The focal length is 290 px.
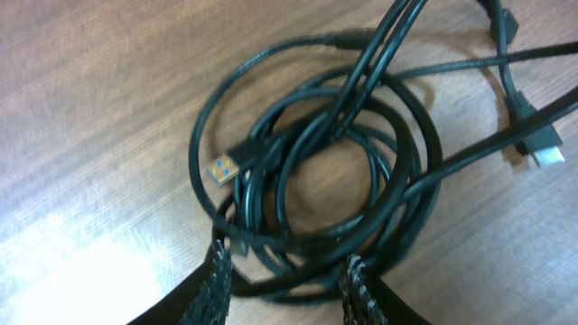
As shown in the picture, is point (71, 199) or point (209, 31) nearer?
point (71, 199)

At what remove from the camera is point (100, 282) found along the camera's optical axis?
0.170m

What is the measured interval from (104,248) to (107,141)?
6.6 centimetres

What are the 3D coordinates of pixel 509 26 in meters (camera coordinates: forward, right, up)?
(0.210, 0.159, 0.099)

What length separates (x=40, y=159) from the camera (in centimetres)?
17.9

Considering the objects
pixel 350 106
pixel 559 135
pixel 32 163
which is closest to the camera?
pixel 350 106

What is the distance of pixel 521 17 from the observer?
0.707 ft

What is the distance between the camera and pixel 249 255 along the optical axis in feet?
0.578

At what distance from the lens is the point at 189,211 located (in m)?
0.179

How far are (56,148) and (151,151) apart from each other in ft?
0.192

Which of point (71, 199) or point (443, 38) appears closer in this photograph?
point (71, 199)

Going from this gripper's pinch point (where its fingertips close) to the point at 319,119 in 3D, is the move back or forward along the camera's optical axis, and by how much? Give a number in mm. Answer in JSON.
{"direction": "forward", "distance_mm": 68}

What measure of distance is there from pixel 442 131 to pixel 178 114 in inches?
6.90

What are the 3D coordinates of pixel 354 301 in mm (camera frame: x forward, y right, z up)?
(78, 17, -37)

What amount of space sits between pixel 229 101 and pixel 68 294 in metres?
0.149

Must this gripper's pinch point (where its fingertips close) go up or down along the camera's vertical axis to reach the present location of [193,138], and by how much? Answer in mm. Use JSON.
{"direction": "up", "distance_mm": 49}

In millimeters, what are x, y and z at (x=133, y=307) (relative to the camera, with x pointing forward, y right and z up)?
(168, -91, -84)

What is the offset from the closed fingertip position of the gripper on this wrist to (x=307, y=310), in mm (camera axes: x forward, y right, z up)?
(78, 12, -54)

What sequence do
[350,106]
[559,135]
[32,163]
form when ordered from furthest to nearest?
1. [559,135]
2. [32,163]
3. [350,106]

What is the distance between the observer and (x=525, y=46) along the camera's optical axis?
21.1cm

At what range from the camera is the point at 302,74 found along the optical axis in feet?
0.650

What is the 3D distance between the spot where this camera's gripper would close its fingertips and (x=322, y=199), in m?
0.093

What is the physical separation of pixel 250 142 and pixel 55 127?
0.434ft

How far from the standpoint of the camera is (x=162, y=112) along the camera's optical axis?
0.618ft

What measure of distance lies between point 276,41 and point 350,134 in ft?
0.272

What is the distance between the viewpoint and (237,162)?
0.475 feet

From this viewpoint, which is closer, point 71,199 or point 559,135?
point 71,199
